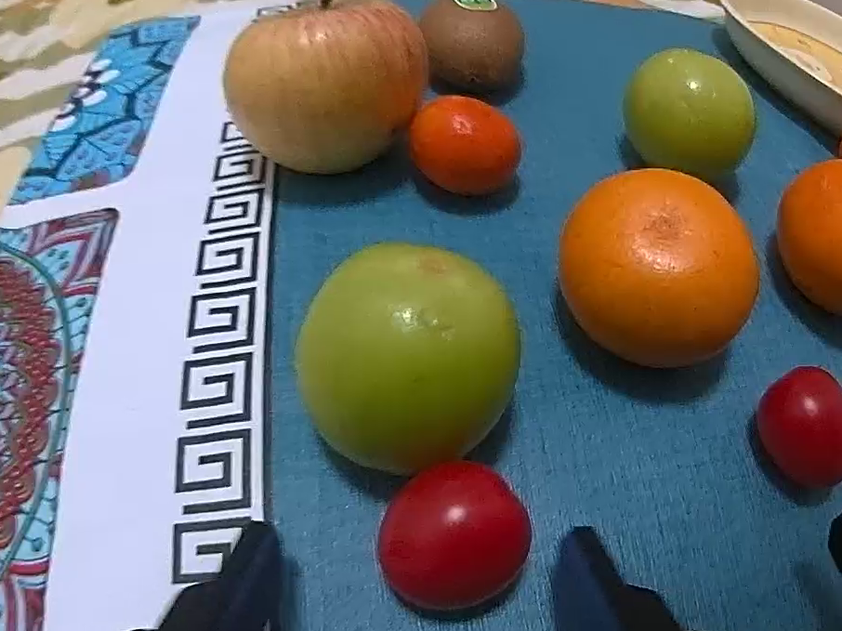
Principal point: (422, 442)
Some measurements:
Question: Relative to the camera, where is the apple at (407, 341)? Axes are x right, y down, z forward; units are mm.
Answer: [-3, -10, 115]

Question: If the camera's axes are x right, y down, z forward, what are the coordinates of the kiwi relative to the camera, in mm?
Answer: [22, -150, 210]

